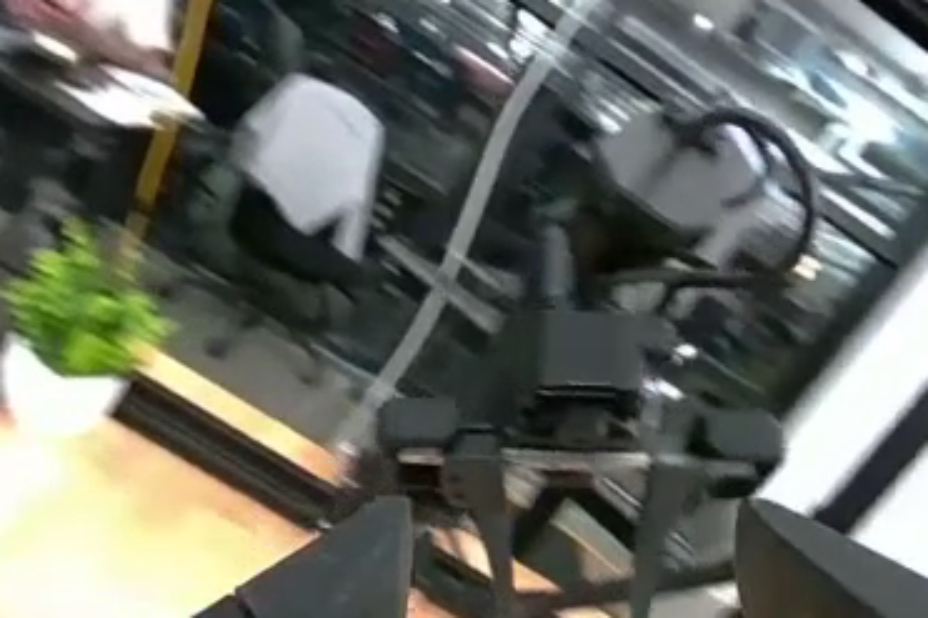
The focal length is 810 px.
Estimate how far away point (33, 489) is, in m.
0.652
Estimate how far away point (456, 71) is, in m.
3.472
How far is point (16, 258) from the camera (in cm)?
289.1
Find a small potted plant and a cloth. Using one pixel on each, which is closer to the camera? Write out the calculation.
Small potted plant: pixel (88, 326), depth: about 66.9 cm
Cloth: pixel (311, 136), depth: about 333.2 cm
Depths: 66.9 < 333.2
Closer: small potted plant
